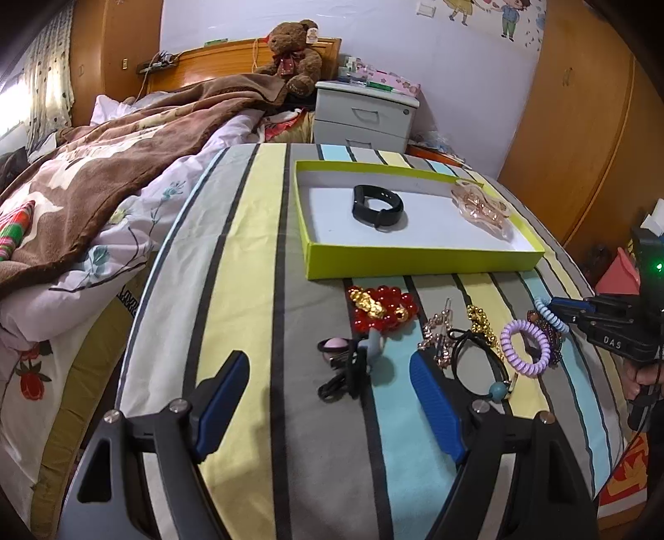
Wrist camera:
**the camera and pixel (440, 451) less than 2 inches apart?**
No.

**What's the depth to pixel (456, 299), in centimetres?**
19.8 centimetres.

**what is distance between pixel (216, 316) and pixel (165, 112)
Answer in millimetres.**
That's roughly 1056 millimetres.

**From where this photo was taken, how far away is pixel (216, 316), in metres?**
It's 0.158 metres away.

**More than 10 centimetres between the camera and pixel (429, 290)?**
Yes.

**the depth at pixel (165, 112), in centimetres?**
The camera is 68.5 centimetres from pixel (165, 112).

